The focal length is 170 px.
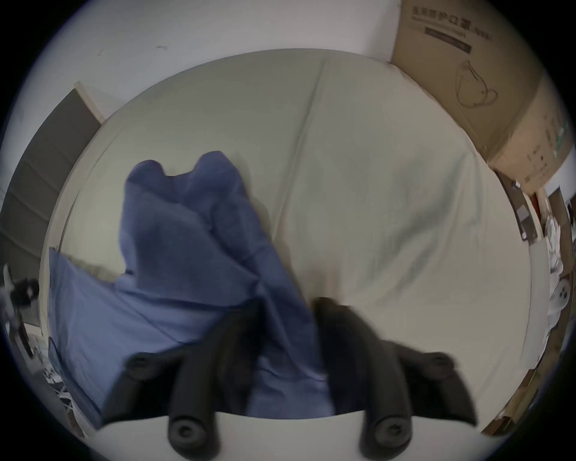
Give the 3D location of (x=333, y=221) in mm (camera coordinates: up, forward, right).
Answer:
(4, 75, 21)

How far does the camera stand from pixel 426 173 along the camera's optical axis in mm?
83

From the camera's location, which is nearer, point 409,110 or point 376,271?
point 376,271

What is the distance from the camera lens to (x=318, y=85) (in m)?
0.123

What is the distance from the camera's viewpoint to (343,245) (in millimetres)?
72

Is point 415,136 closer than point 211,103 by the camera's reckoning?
Yes

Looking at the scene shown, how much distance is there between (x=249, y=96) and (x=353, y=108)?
0.293 feet

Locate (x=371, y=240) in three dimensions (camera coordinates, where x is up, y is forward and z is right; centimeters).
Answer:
(-0.5, 7.2, 3.8)

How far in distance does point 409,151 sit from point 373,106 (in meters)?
0.056

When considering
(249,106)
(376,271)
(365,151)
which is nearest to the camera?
(376,271)

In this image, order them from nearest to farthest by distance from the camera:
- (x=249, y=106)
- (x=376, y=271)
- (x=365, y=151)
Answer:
(x=376, y=271) → (x=365, y=151) → (x=249, y=106)

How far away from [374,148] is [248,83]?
0.146 metres

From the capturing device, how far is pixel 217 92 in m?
0.129

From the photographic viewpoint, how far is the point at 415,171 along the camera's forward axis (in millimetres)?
84

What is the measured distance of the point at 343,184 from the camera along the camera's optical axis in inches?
3.19

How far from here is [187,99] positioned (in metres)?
0.133

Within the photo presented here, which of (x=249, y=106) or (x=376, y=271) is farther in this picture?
(x=249, y=106)

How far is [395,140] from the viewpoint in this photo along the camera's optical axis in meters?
0.093

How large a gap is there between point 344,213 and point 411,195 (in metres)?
0.045

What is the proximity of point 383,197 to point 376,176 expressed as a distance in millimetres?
13

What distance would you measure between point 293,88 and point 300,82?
19 mm

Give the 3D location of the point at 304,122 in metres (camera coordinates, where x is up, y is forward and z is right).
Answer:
(0.073, 0.099, 0.011)

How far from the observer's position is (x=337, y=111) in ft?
0.341
